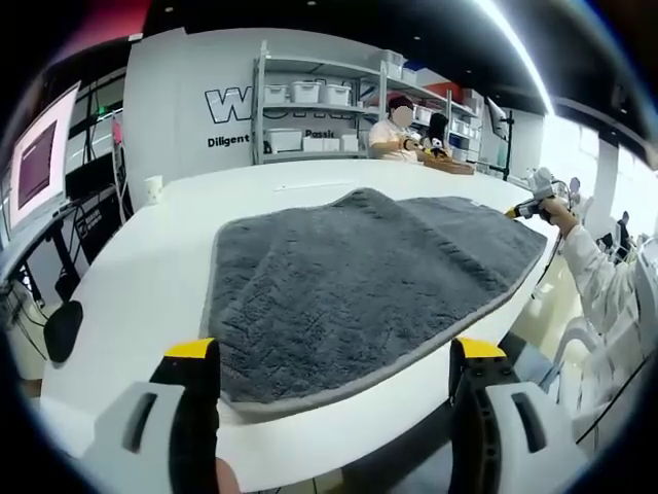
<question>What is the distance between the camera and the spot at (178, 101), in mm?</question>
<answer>1587 millimeters</answer>
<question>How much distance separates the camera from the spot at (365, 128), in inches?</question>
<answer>116.3 inches</answer>
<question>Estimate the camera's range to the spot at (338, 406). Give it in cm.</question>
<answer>11.5 centimeters</answer>
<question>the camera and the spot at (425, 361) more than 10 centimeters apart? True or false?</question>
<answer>true</answer>
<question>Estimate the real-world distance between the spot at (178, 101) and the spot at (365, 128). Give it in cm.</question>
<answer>267.1 centimeters</answer>
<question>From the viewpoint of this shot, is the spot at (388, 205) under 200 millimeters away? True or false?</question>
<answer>false</answer>
